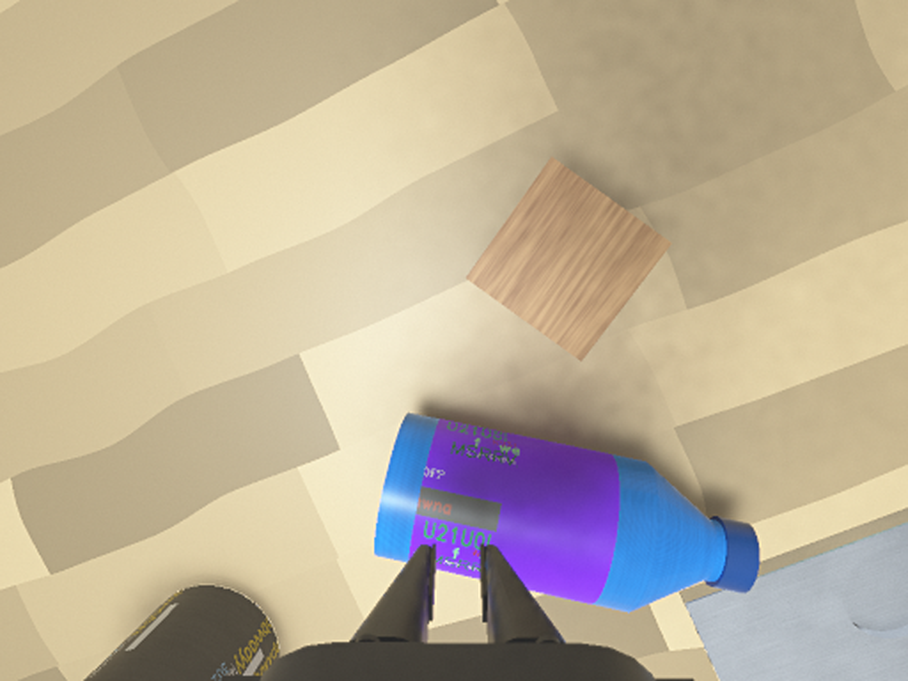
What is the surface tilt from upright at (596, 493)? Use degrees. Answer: 45
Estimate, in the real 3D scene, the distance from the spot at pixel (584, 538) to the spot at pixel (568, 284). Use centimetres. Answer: 9.9
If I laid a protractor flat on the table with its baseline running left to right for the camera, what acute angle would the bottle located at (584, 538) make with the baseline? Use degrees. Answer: 11
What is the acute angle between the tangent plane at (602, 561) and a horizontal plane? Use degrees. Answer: 1
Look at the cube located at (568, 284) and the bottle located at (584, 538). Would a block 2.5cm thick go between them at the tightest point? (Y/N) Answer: Y.
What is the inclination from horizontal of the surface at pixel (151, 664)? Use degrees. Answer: 90
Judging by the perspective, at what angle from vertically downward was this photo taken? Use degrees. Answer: 9
